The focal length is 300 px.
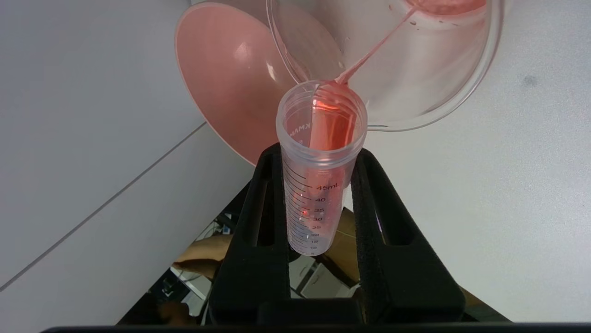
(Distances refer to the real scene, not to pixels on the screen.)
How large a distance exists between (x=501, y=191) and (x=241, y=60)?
0.807 ft

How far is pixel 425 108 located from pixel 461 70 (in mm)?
40

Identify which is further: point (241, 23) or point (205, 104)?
point (205, 104)

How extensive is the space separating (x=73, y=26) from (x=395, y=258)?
274mm

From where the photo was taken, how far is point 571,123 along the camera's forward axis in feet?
0.573

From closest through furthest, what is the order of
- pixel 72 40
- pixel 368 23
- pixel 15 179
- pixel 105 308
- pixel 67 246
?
pixel 368 23 → pixel 72 40 → pixel 15 179 → pixel 67 246 → pixel 105 308

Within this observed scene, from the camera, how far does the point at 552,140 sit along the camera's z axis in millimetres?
187

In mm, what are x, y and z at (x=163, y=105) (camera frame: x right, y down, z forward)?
(-153, -70, 352)

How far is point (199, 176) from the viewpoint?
0.530 metres

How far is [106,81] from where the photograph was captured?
0.271 m

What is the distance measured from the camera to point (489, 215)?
0.258 meters

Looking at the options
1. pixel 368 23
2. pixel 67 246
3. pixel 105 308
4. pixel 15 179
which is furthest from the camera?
pixel 105 308

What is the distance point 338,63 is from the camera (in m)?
0.206

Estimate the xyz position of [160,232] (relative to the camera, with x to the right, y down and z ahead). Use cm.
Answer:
(-23.1, 12.0, 52.0)

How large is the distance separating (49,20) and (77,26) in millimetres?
19

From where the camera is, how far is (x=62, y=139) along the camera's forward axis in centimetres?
26.7

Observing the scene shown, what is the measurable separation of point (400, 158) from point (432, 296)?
22.8 cm

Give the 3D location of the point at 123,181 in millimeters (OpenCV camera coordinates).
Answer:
(-209, 21, 366)

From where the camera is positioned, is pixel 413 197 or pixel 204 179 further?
pixel 204 179

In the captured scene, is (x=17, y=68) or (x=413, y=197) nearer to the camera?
(x=17, y=68)

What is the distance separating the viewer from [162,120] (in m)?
0.365

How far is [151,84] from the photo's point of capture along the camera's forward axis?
319 millimetres

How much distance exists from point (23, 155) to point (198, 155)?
25.0 centimetres
